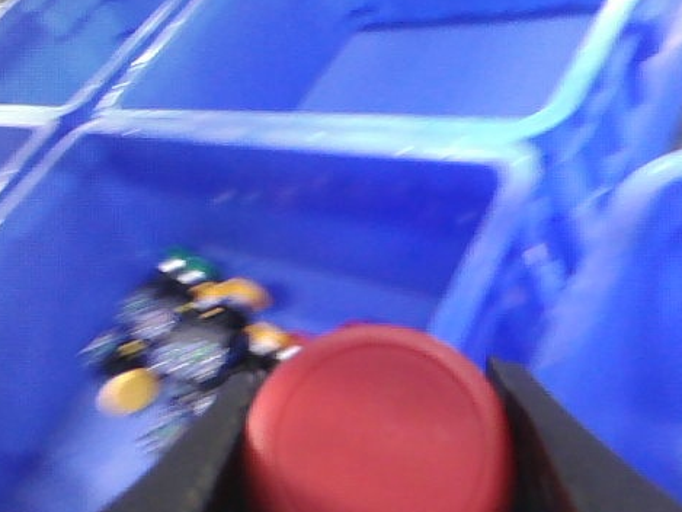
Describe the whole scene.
Several open blue bins sit close together, seen at an angle in a blurry photo. One of them holds a jumble of small parts in mixed colors, while a rounded red object held by dark gripper fingers fills the bottom of the view.

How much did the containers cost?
Can't tell from the photo.

Hey, which is nearer the camera, point x=412, y=402 or the blue crate at x=311, y=136?
point x=412, y=402

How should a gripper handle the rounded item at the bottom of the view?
Hold it firmly by its sides so that its smooth curved surface doesn't slip.

